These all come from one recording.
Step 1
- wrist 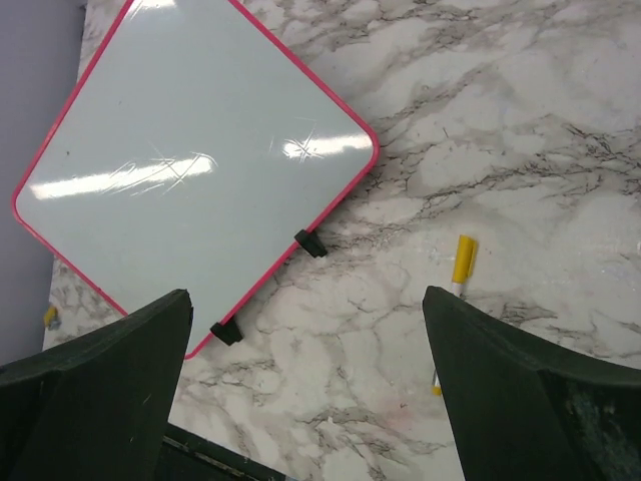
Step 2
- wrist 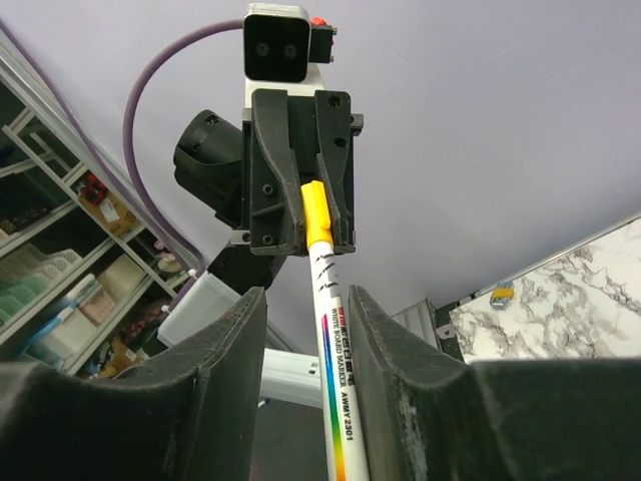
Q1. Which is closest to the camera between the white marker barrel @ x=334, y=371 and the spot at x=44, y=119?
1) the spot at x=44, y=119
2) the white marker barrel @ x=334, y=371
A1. 2

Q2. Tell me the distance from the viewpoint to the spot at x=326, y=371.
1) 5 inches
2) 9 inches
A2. 1

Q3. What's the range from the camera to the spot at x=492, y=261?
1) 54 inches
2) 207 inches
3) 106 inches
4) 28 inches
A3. 4

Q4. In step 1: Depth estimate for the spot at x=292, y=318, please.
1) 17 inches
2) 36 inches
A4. 1

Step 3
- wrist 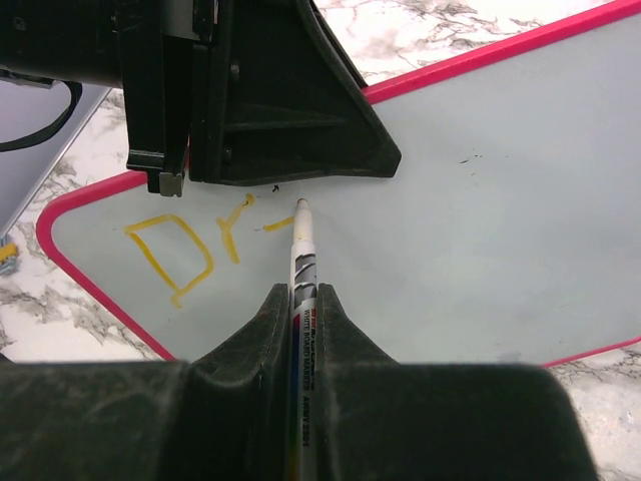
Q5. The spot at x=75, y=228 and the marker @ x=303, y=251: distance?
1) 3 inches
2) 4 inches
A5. 2

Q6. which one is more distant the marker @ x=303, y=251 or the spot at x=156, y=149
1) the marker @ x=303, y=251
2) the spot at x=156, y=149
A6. 1

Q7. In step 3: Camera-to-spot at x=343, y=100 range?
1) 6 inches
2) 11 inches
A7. 1

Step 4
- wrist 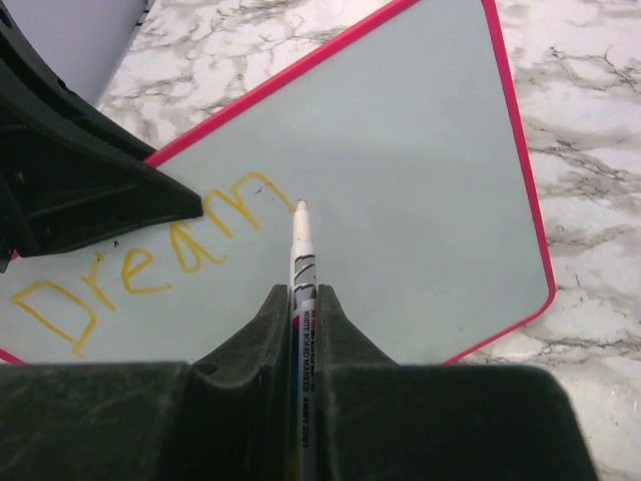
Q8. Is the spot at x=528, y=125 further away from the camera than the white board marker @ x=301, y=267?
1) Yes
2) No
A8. 1

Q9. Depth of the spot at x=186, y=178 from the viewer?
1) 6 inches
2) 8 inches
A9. 2

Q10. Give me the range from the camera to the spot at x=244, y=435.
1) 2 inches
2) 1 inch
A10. 1

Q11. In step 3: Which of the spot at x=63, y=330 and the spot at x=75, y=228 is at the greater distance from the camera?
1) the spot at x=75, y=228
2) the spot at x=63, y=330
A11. 2

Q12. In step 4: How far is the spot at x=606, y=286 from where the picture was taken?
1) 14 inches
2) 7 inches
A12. 1

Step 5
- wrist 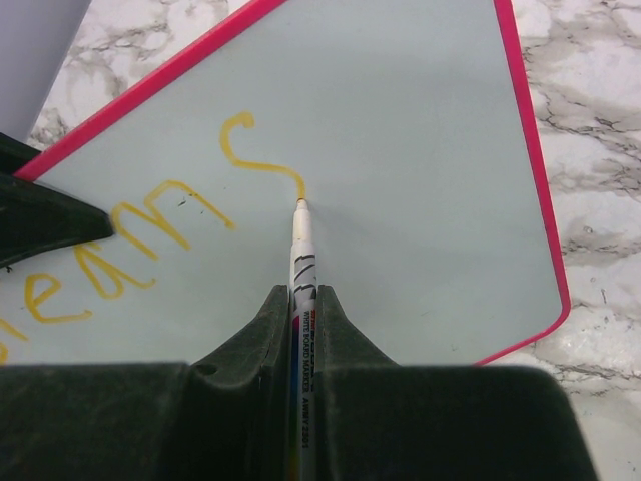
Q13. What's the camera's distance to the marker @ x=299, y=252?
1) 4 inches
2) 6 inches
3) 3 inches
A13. 2

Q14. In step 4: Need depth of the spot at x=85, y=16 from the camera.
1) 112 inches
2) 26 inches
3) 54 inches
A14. 2

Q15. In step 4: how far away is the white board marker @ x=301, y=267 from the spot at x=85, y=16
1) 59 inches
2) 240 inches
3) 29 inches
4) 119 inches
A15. 3

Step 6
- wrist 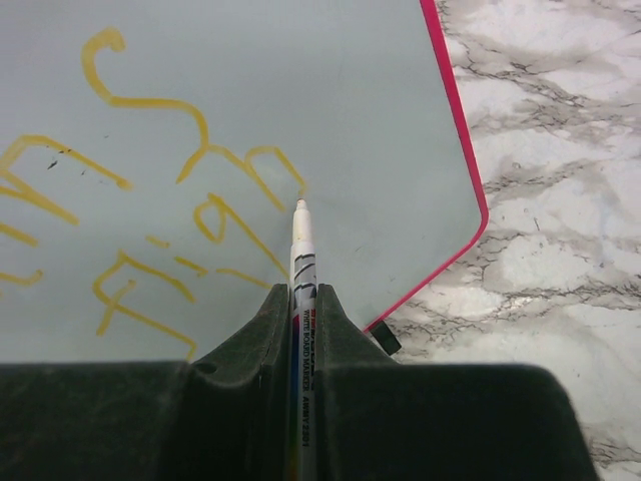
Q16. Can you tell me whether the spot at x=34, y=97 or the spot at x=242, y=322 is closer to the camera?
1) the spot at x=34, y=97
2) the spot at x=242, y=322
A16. 1

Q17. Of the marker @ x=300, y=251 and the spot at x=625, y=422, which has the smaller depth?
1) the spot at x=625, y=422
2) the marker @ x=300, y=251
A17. 2

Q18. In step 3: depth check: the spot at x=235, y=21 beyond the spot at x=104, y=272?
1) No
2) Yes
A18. 1

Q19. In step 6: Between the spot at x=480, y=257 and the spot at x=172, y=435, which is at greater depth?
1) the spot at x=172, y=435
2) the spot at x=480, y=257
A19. 2

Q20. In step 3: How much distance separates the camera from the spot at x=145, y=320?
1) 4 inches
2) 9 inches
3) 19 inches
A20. 2

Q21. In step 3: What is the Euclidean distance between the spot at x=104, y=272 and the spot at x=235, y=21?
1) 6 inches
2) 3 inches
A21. 1

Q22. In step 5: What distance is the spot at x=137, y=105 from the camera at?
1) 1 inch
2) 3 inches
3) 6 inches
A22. 3

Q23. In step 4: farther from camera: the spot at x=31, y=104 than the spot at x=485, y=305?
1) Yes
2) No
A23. 2

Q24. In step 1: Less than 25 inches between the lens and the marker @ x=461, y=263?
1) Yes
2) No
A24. 1

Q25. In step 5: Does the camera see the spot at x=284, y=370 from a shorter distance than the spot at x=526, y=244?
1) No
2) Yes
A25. 2

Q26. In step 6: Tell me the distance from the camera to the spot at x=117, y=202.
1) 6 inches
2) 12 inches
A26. 1

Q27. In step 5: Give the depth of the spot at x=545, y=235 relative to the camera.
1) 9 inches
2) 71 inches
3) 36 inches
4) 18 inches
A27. 1

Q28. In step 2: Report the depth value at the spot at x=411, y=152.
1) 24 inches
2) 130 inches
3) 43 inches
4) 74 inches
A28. 1

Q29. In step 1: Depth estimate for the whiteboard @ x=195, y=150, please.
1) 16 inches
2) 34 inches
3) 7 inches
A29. 1

